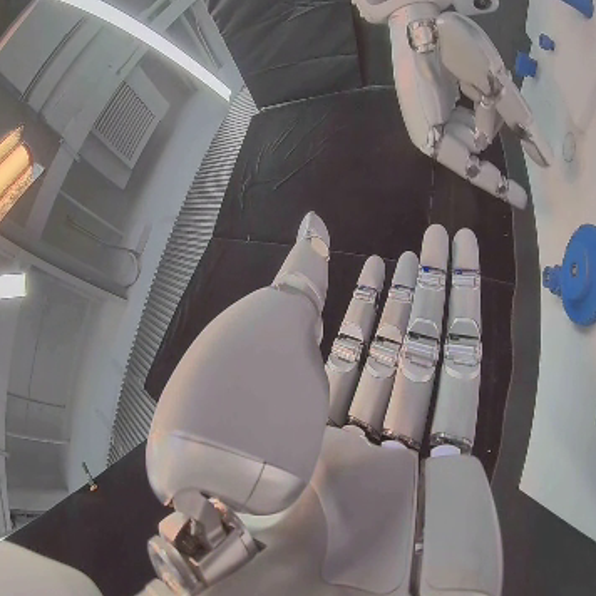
The range from the camera to pixel <174, 265> is 132.3 cm.
The front-to-back separation from pixel <293, 178> back to pixel <148, 365> is 18.9 cm.
When pixel <409, 228> and pixel <124, 384> are compared by distance to the camera, the closer is pixel <409, 228>.
The distance from the camera to pixel <394, 198> is 78.0 cm.
The range from the camera to pixel <295, 39> is 92.5 cm.
Straight-line distance, pixel <394, 198> to pixel <295, 39>: 90.6 cm.
